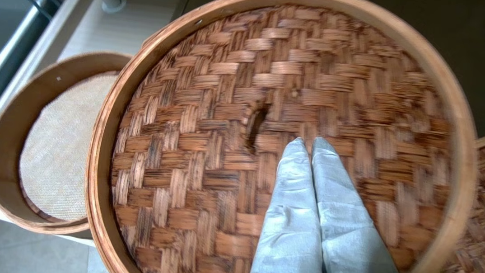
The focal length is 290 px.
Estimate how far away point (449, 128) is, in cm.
20.0
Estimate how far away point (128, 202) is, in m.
0.215
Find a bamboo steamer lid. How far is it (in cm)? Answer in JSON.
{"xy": [261, 72], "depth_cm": 22.9}
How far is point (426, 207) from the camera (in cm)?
18.1
